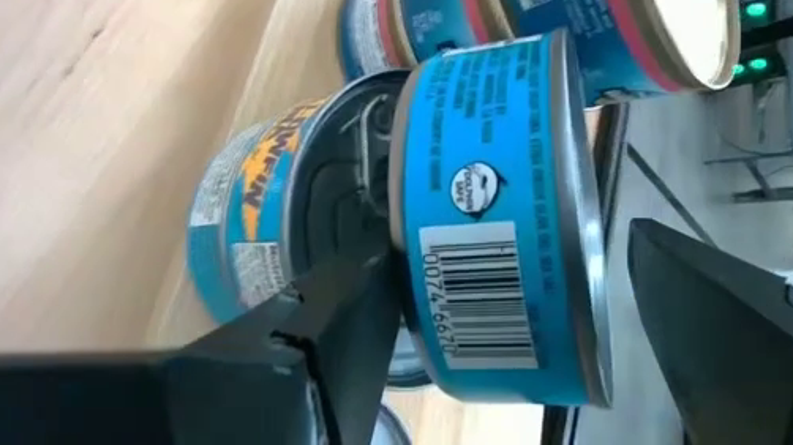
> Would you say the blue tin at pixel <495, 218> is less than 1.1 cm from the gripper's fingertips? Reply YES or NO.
NO
